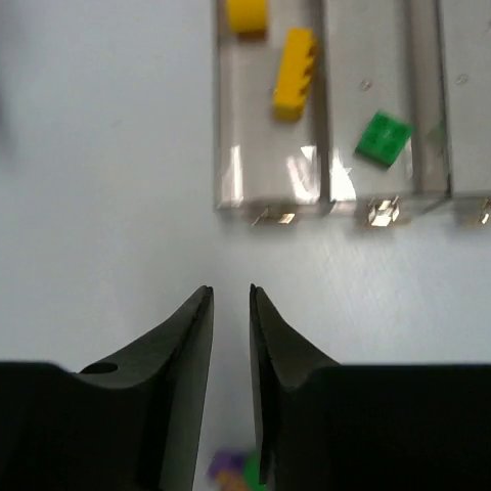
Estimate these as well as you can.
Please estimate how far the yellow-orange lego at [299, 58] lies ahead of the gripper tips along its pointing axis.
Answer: Looks like 9.2 in.
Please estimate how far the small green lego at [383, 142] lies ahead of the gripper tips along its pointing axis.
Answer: Looks like 7.1 in.
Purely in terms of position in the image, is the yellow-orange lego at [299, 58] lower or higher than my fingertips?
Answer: In the image, the yellow-orange lego at [299, 58] appears higher than the fingertips.
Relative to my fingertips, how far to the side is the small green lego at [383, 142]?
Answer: 4.3 in right.
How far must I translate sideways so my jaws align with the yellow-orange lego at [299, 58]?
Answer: About 1.8 in right, I think.
